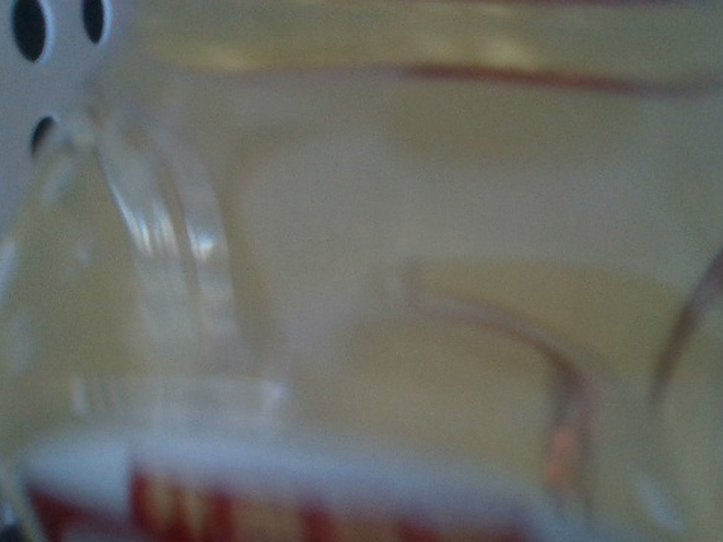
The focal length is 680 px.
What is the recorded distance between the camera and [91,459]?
0.087 m

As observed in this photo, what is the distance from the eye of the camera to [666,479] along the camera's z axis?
0.279 ft

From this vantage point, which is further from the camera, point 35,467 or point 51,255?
point 51,255

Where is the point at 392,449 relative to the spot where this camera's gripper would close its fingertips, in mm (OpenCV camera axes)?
(-2, -10, -39)

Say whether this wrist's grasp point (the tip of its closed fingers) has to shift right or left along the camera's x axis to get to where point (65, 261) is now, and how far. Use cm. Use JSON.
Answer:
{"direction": "left", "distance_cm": 6.0}

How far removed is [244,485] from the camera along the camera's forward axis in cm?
8.2

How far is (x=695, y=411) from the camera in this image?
0.134m

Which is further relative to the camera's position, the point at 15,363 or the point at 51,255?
the point at 51,255

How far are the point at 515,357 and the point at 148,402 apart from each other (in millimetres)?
68

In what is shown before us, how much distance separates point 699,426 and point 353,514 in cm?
9.4

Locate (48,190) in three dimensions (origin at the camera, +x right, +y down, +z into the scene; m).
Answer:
(-0.061, -0.016, 0.135)

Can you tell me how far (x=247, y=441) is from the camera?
8.1 cm

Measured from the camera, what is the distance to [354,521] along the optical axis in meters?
0.066

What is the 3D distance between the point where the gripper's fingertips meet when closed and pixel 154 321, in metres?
0.051

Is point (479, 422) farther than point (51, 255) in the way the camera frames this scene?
No

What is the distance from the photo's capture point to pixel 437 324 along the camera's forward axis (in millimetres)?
145

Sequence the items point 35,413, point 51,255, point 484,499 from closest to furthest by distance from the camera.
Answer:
point 484,499, point 35,413, point 51,255

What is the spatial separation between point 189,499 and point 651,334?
10.4 centimetres

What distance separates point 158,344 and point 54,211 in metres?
0.034

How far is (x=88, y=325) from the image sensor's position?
0.397 feet

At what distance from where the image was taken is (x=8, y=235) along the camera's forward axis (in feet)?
0.407

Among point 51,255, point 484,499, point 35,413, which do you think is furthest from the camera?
point 51,255

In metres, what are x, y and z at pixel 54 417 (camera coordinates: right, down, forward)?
(-0.042, 0.020, 0.095)

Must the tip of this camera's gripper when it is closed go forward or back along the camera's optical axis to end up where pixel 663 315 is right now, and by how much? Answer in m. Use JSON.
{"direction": "forward", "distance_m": 0.034}

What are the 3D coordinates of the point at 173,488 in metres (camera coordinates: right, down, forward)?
(-0.025, 0.029, 0.091)
